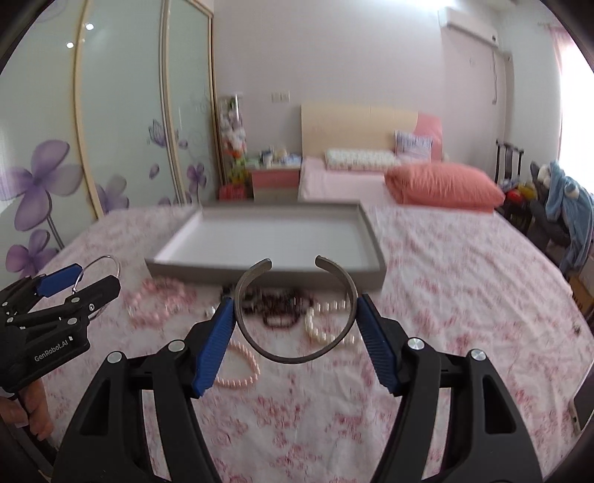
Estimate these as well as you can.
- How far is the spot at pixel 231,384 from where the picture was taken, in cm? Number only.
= 16.9
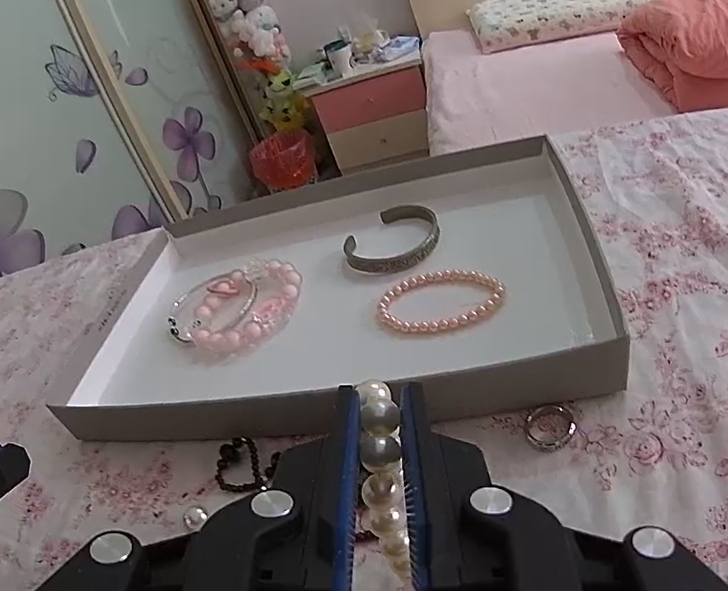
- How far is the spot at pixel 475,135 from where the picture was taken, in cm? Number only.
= 115.4
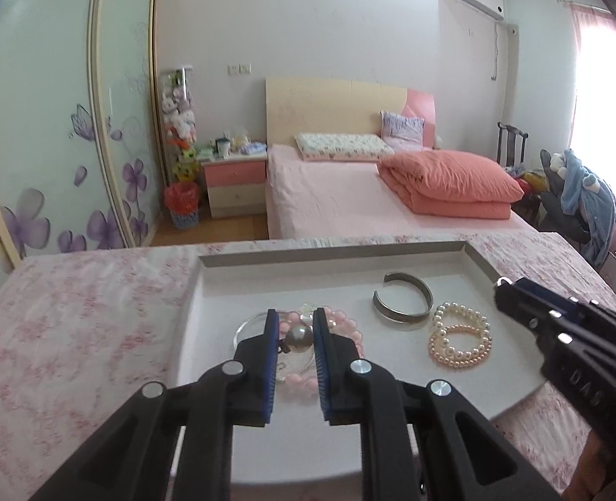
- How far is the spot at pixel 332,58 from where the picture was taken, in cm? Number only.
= 167.5
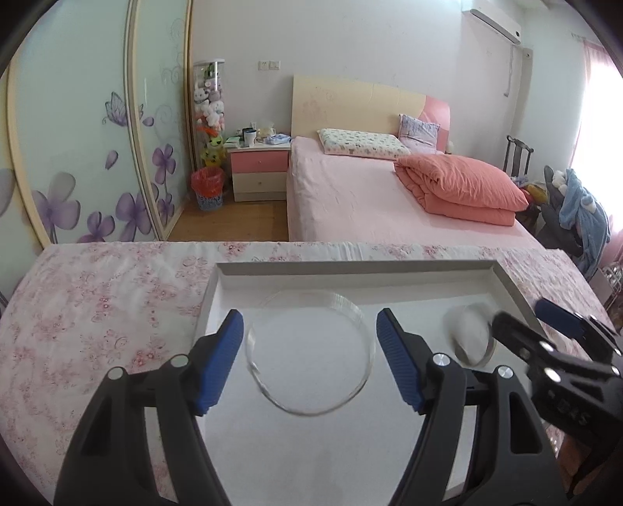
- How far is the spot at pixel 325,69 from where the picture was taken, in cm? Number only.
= 152.1
